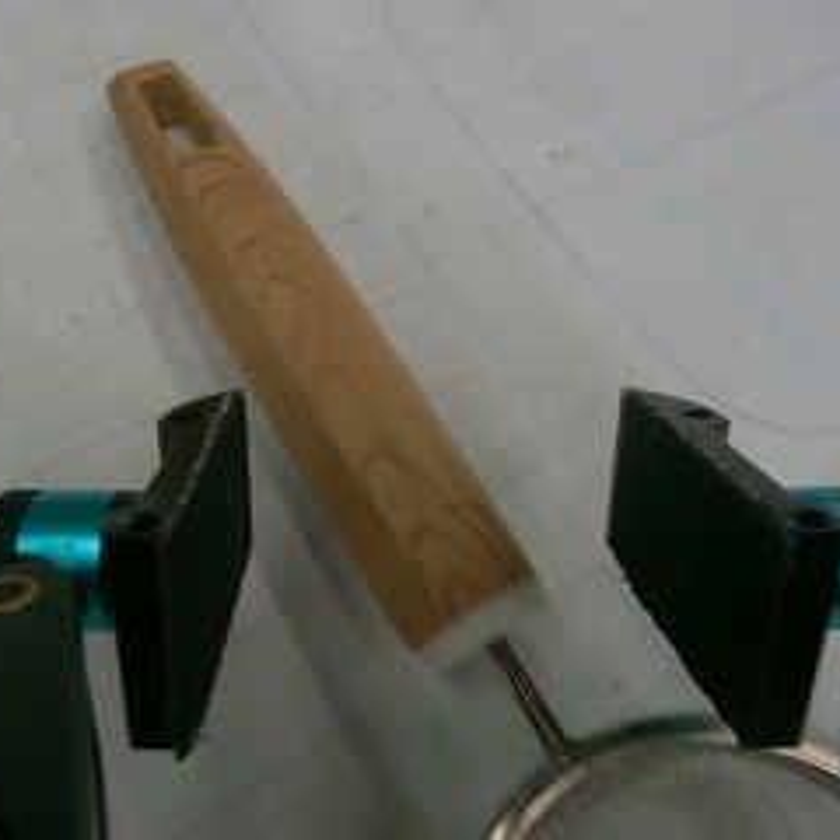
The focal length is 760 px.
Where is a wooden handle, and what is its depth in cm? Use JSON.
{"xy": [386, 470], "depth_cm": 10.7}
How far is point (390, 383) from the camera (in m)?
0.11
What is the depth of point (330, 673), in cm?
11.4
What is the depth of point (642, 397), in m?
0.10
